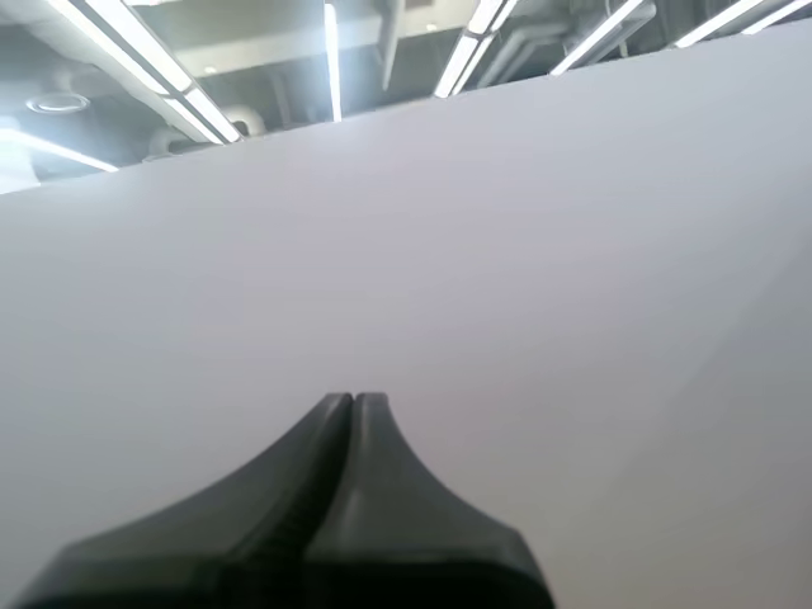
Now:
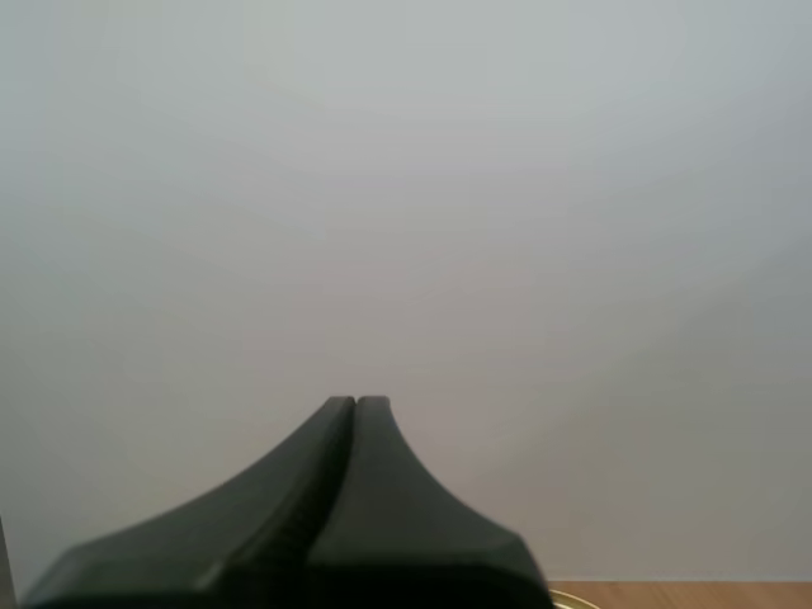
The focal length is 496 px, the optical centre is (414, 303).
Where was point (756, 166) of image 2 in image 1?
[633, 364]
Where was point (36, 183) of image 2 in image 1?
[38, 524]
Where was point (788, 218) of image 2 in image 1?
[665, 395]
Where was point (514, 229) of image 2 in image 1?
[463, 456]
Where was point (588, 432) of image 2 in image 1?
[557, 590]
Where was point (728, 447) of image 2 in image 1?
[665, 570]
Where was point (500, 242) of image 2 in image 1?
[454, 470]
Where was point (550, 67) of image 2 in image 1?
[461, 330]
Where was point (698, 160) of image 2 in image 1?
[590, 370]
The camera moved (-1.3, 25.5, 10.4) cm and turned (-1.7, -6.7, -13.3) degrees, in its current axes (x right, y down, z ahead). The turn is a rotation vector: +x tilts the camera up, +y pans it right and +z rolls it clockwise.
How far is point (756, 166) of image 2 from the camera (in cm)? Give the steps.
Match in image 1: (633, 364)
Lens distortion: small
With the camera's turn undone = (633, 364) rotated by (1.7, 6.7, 13.3) degrees = (685, 411)
Disparity in y = 411 - 166 = 245 px
Pixels from centre = 411 - 303 = 108 px
Depth = (focal length × move down - pixels from centre × move ahead) / disparity = (496 × 25.5 - 108 × 10.4) / 245 = (12648 - 1123.2) / 245 = 11524.8 / 245 = 47.0 cm
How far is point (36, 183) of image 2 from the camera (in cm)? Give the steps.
Match in image 1: (38, 524)
Lens distortion: small
With the camera's turn undone = (38, 524) rotated by (1.7, 6.7, 13.3) degrees = (91, 413)
Disparity in y = 413 - 183 = 230 px
Pixels from centre = 413 - 303 = 110 px
Depth = (focal length × move down - pixels from centre × move ahead) / disparity = (496 × 25.5 - 110 × 10.4) / 230 = (12648 - 1144) / 230 = 11504 / 230 = 50.0 cm
